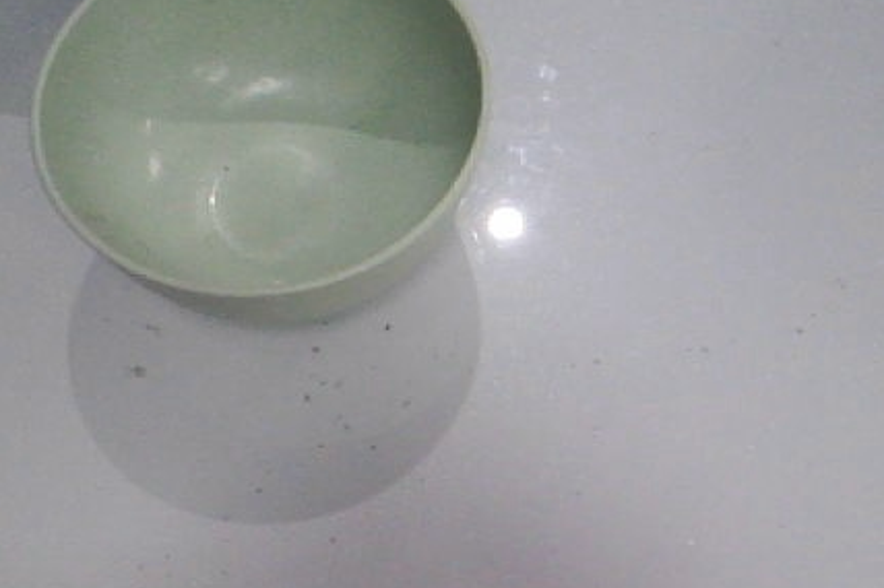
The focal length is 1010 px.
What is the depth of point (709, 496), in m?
0.31
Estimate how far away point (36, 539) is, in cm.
30.9
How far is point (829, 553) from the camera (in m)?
0.31
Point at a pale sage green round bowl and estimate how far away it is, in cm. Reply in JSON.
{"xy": [257, 131], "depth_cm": 35.3}
